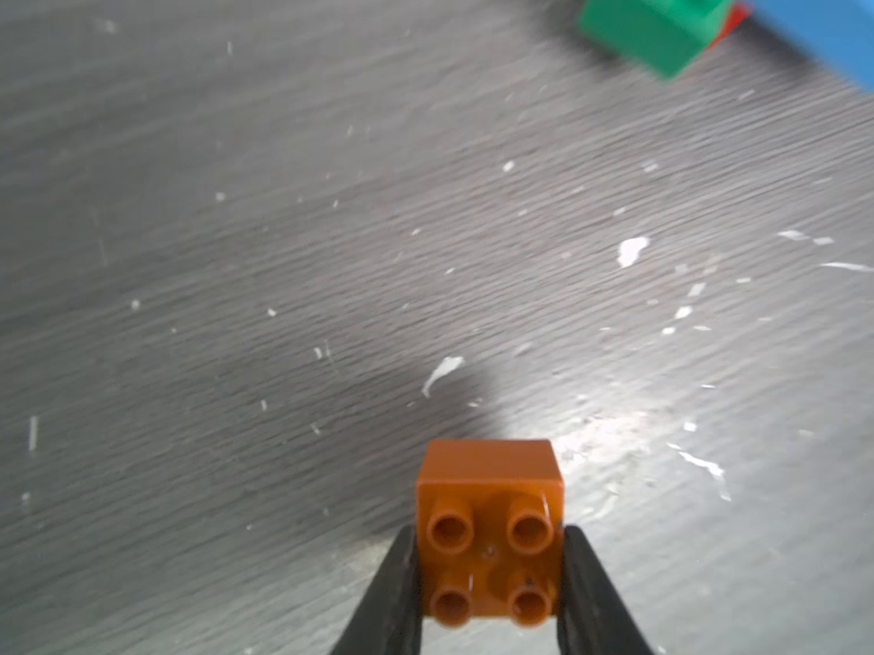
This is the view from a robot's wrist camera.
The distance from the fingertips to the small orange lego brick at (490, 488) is 27 mm.
